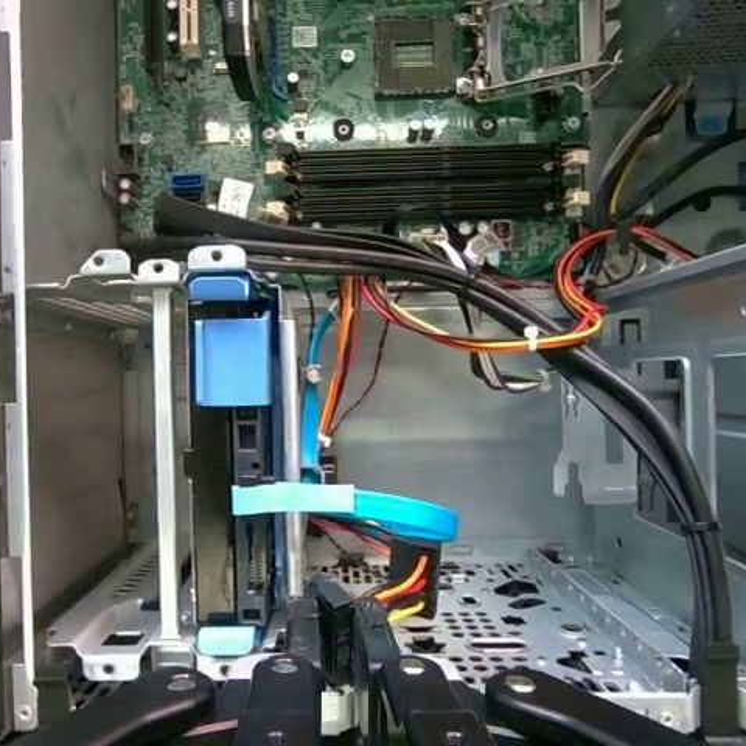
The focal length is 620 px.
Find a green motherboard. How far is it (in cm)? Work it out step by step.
Position in the image: (359, 73)
Endpoints: (118, 118), (583, 118)
Size in the image = 583 - 118 = 465 px
Actual size: about 24.4 cm
Distance = focal length * actual size / size in the image = 620 * 24.4 / 465 = 32.5 cm
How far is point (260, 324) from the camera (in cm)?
18.5
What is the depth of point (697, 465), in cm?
22.4
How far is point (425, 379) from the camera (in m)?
0.339
